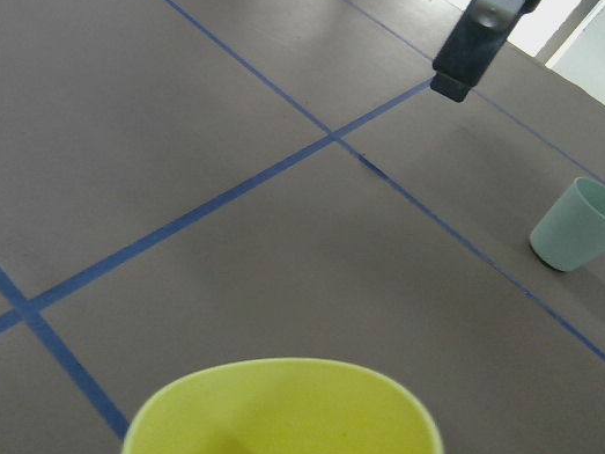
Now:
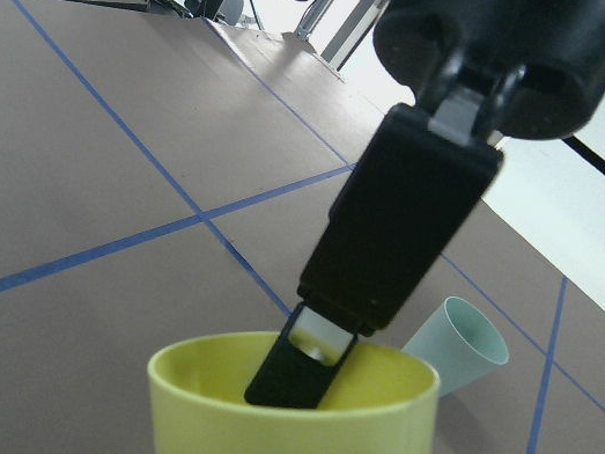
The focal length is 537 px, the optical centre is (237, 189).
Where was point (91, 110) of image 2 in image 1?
[216, 54]
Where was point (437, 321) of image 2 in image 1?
[570, 200]
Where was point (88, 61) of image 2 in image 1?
[198, 9]
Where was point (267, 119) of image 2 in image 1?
[362, 37]
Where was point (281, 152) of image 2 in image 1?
[383, 66]
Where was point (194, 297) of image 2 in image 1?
[348, 205]
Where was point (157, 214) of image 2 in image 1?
[297, 139]
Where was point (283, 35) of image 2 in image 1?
out of view
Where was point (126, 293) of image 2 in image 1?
[295, 207]
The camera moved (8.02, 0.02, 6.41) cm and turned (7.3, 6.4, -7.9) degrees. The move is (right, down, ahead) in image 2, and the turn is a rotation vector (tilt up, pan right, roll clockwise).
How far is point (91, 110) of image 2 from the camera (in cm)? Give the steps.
Same point in image 1: (216, 54)
Lens distortion: small
With the camera's turn undone = (216, 54) rotated by (-7.3, -6.4, 7.9) degrees = (171, 118)
Shift in x = 171 − 91 = 80 px
Pixels from centre = 171 − 237 = -66 px
Depth = (focal length × move right − pixels from centre × move ahead) ÷ shift = (537 × 8.02 − (-66) × 6.41) ÷ 80 = (4306.74 − (-423.06)) ÷ 80 = 4729.8 ÷ 80 = 59.1 cm
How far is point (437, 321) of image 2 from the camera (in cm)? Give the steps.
Same point in image 1: (570, 200)
Lens distortion: small
With the camera's turn undone = (570, 200) rotated by (-7.3, -6.4, 7.9) degrees = (488, 306)
Shift in x = 488 − 437 = 51 px
Pixels from centre = 488 − 237 = 251 px
Depth = (focal length × move right − pixels from centre × move ahead) ÷ shift = (537 × 8.02 − 251 × 6.41) ÷ 51 = (4306.74 − 1608.91) ÷ 51 = 2697.83 ÷ 51 = 52.9 cm
